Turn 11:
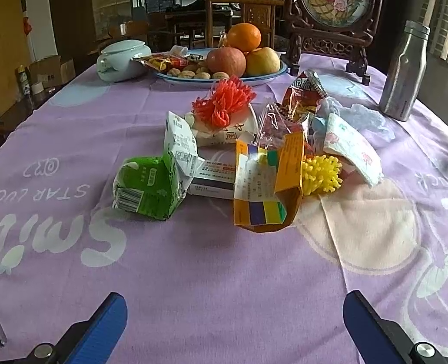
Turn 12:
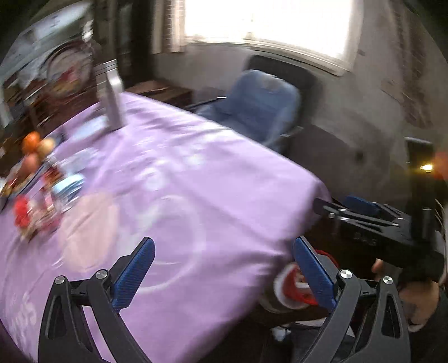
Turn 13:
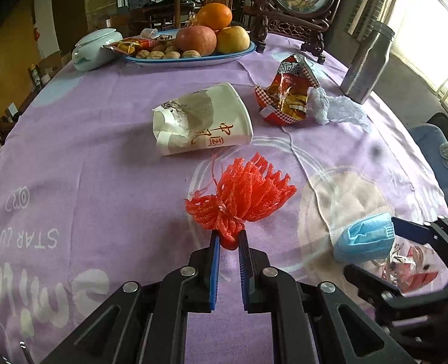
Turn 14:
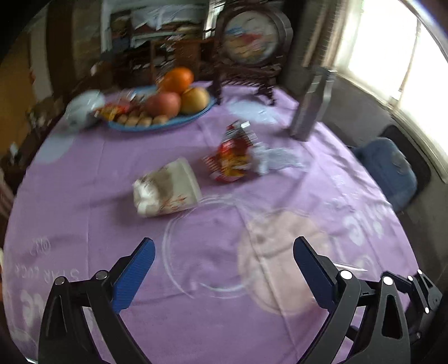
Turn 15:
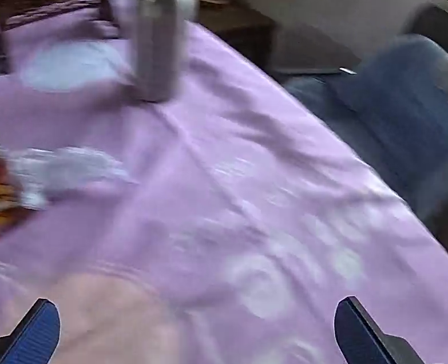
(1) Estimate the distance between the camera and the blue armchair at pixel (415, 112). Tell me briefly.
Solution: I'd estimate 0.779m.
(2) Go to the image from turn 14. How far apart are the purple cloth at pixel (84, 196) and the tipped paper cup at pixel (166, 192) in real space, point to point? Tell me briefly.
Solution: I get 0.166m.
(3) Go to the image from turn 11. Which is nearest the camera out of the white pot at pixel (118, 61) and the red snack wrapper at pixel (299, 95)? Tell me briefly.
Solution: The red snack wrapper is nearer.
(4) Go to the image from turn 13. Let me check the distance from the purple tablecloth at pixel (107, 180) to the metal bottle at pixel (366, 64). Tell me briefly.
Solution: They're about 0.481m apart.
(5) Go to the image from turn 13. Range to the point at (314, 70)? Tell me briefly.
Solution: It's about 0.368m away.
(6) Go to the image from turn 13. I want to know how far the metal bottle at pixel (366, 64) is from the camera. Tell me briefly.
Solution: That's 0.244m.
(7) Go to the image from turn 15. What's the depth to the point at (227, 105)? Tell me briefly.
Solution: 0.449m from the camera.
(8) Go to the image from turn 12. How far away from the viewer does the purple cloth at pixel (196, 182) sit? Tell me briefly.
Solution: That's 0.293m.
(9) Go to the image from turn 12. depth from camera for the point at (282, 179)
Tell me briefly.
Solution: Depth: 0.297m.
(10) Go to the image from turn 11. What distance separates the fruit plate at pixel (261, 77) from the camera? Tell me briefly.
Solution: Maybe 0.499m.
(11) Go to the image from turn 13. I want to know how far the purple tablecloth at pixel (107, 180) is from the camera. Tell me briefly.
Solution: I'd say 0.159m.
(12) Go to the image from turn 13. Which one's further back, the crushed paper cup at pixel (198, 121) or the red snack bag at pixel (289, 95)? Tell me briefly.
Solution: The farther one is the red snack bag.
